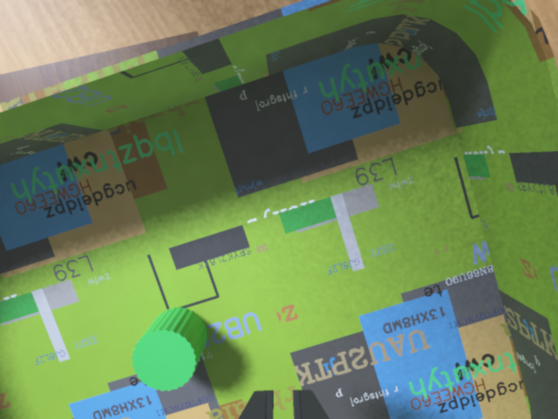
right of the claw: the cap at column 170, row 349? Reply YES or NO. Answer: NO.
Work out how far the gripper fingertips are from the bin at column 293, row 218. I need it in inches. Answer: It measures 3.1 in.
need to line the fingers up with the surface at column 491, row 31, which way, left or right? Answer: Right for the surface at column 491, row 31.
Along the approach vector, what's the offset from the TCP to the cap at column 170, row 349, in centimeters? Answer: Something like 3.0 cm.
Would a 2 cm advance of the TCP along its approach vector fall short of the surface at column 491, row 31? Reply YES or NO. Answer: NO.
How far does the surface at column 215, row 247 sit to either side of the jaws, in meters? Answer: It comes to 0.032 m to the left.
